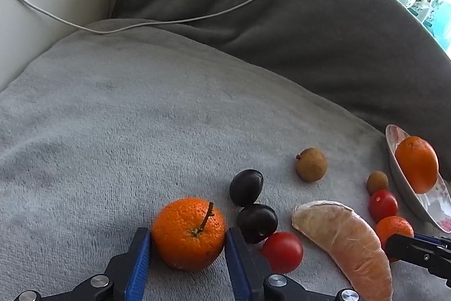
The cherry tomato @ <281, 251> and the peeled pomelo segment @ <349, 249> sit about 6.5 centimetres from each other.
Of the grey blanket @ <73, 164> and the dark grey cushion @ <273, 24>, the one nearer the lens is the grey blanket.
Between the stemmed mandarin @ <189, 233> and the peeled pomelo segment @ <349, 249>, the object deeper in the scene is the peeled pomelo segment.
